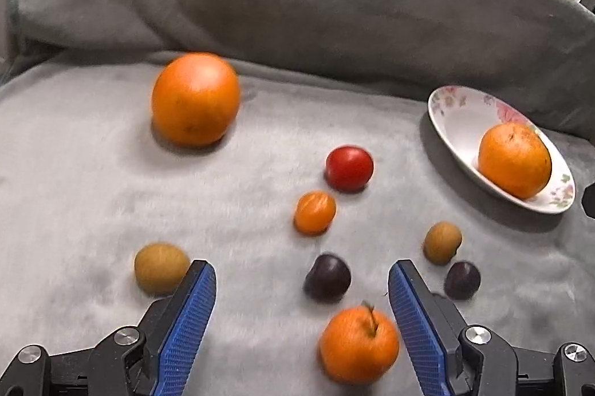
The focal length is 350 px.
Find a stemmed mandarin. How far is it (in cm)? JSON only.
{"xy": [358, 345], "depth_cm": 13.8}
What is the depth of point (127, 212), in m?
0.191
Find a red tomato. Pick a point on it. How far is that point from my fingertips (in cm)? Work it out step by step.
Where the fingertips would meet: at (302, 267), depth ≈ 13.1 cm
Red tomato: at (350, 169), depth ≈ 23.4 cm
Forward = object depth − fingertip depth = 23.4 − 13.1 = 10.3 cm
Right of the fingertips ≈ 3.2 cm
Down from the fingertips ≈ -3.9 cm
Distance = √(forward² + right² + down²) = √(10.3² + 3.2² + (-3.9)²) = 11.5 cm
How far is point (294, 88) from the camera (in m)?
0.329
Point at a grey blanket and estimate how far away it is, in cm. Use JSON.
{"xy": [23, 196], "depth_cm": 17.4}
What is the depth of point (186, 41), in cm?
30.7
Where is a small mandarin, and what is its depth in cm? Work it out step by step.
Pixel: (314, 213)
Edge pixels: (303, 235), (325, 191)
Size in the image = √((325 − 303)² + (235 − 191)²) = 49 px
Physical size ≈ 2.9 cm
Depth = focal length × physical size ÷ size in the image = 350 × 2.9 ÷ 49 = 20.7 cm
